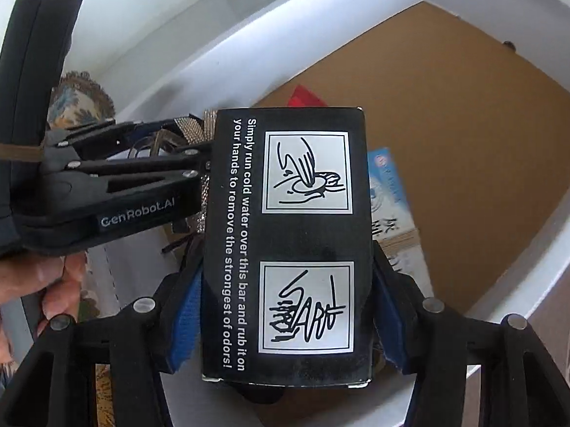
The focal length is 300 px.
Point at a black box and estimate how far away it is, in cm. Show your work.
Location: (287, 315)
Edge pixels: (205, 247), (371, 247)
Size in the image = 371 - 205 = 166 px
Actual size ≈ 6.6 cm
Distance from the camera = focal length · actual size / size in the image = 300 · 6.6 / 166 = 11.9 cm
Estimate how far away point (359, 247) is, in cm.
11.3
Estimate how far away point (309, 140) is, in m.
0.13
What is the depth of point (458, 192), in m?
0.21
